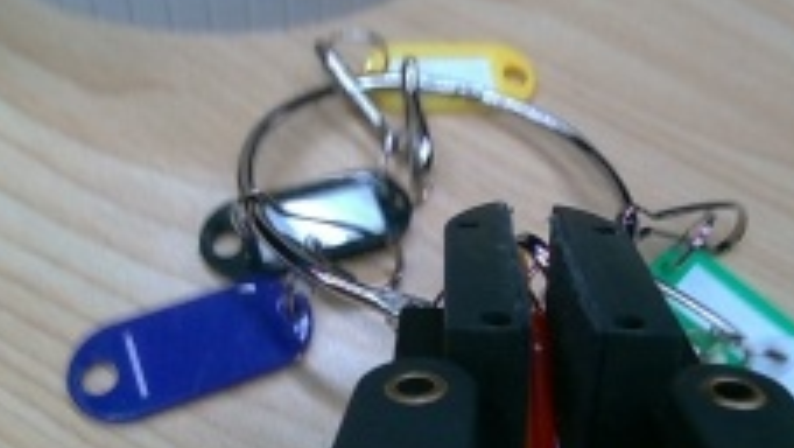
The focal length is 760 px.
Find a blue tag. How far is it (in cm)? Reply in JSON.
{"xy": [166, 358], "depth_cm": 14.9}
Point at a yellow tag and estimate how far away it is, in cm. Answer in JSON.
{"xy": [491, 64], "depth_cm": 21.3}
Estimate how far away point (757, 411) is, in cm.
6.9
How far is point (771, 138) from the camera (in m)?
0.22
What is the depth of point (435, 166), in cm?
19.1
